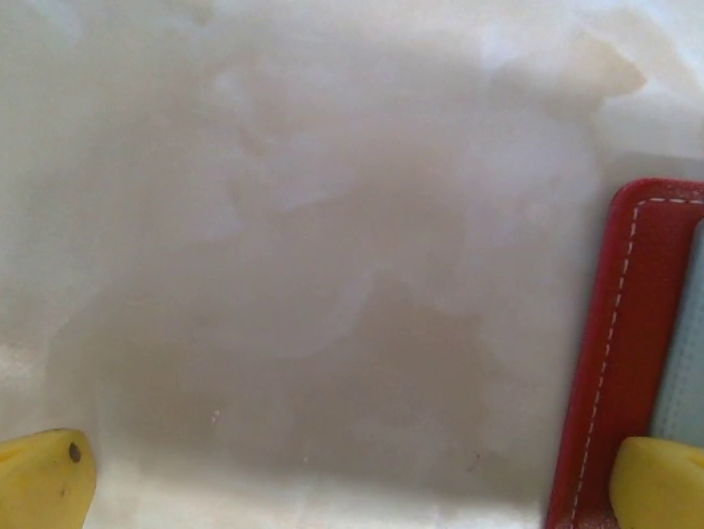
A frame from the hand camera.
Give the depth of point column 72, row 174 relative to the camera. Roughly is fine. I'd say 9 centimeters.
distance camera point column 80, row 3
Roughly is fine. 8 centimeters from the camera.
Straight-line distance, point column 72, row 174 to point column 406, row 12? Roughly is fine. The distance is about 6 centimeters.
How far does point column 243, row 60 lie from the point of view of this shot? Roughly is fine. The depth is 8 centimeters.
